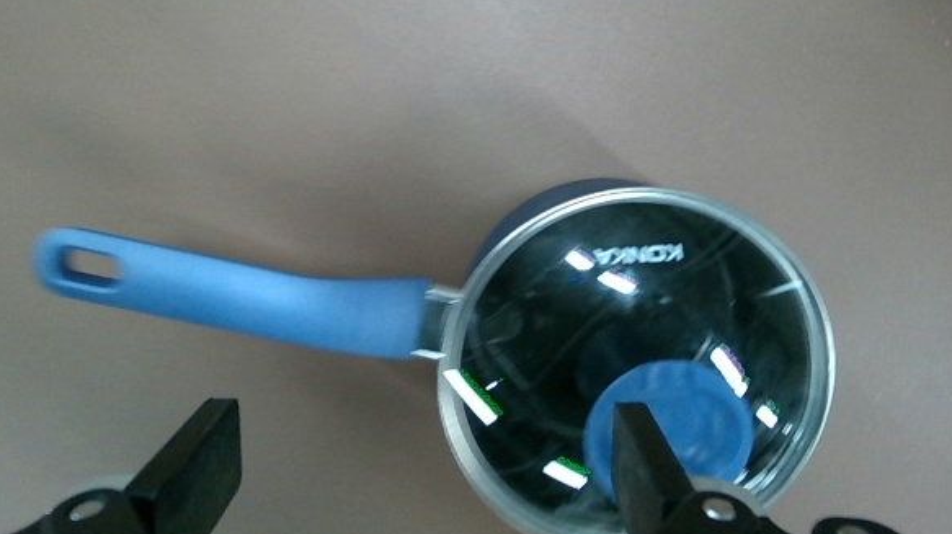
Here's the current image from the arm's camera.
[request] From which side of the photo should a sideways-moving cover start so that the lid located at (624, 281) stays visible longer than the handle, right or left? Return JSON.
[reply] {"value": "left"}
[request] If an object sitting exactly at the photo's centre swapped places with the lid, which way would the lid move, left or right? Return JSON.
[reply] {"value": "left"}
